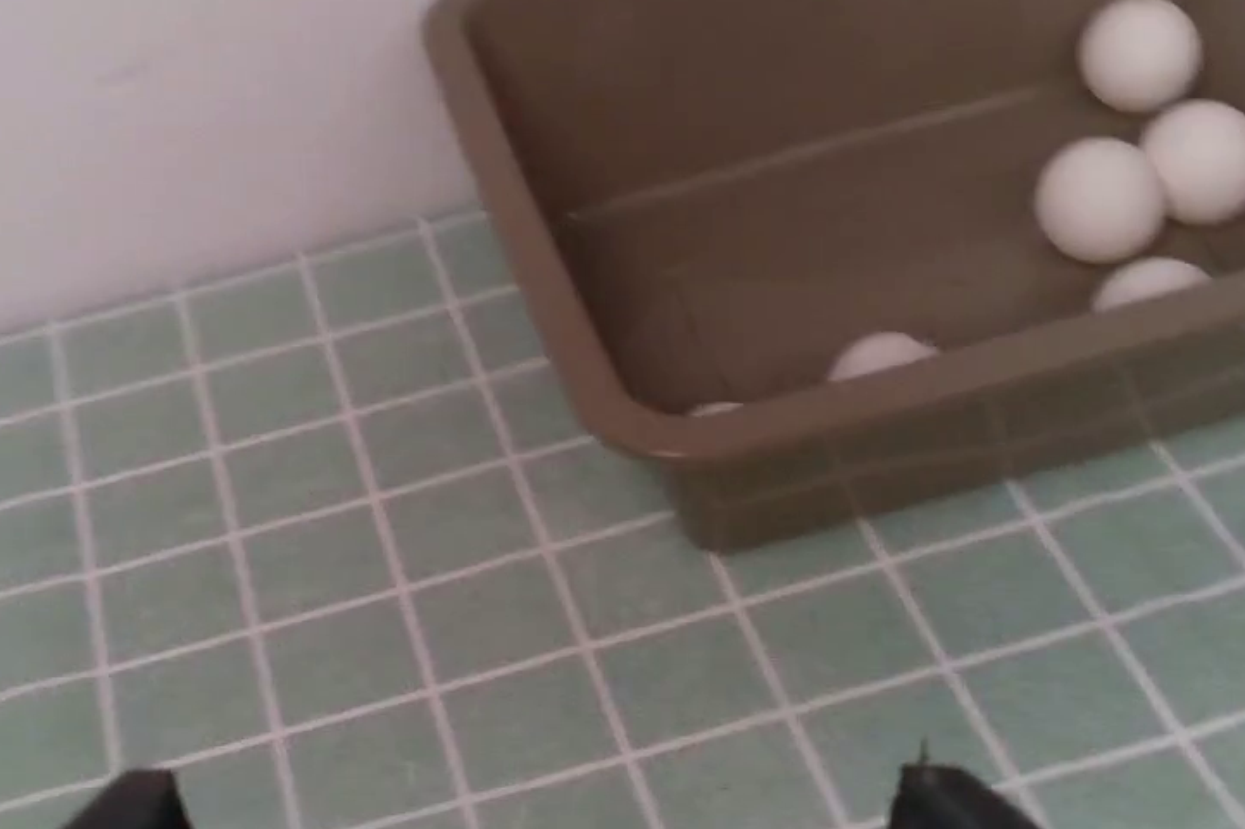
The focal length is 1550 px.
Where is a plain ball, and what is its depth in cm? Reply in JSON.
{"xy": [1095, 205], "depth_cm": 51.1}
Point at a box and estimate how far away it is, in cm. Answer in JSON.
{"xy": [766, 97], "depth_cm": 56.4}
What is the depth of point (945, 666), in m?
0.444
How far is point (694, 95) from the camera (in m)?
0.555
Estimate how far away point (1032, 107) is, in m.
0.586
